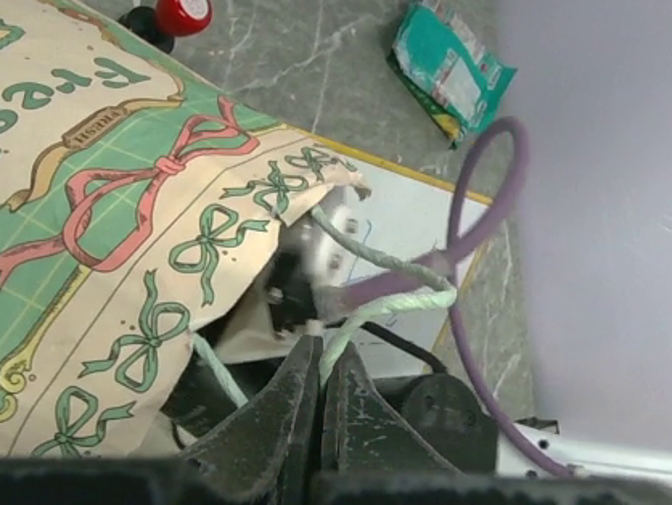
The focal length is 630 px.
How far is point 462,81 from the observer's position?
0.743 metres

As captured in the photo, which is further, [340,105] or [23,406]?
[340,105]

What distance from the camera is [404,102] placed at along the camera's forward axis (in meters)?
0.744

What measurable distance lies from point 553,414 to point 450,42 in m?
0.539

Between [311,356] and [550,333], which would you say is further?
[550,333]

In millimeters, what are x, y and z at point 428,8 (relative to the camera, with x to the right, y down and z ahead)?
(107, -282, 732)

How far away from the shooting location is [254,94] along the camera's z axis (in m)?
0.570

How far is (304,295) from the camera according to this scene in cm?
21.0

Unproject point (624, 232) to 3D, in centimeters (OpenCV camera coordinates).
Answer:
(39.6, -2.8, 84.8)

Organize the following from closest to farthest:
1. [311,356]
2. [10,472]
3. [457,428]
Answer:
[10,472] < [311,356] < [457,428]

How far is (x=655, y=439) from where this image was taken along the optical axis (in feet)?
2.626

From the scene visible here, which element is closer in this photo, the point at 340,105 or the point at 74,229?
the point at 74,229

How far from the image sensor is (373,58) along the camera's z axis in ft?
2.341

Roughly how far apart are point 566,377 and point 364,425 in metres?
0.875

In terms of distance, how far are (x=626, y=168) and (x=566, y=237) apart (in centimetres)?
12.5

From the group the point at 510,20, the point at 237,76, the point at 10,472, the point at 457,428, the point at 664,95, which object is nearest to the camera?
the point at 10,472

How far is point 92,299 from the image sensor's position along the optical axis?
188 millimetres

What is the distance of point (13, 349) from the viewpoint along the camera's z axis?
186 millimetres

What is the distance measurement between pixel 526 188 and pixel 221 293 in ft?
2.750

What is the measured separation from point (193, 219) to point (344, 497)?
167 mm

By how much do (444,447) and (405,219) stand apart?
0.913 ft

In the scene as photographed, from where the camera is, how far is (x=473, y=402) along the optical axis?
10.24 inches

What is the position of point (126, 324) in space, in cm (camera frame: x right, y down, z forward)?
(-6.2, 2.1, 18.8)
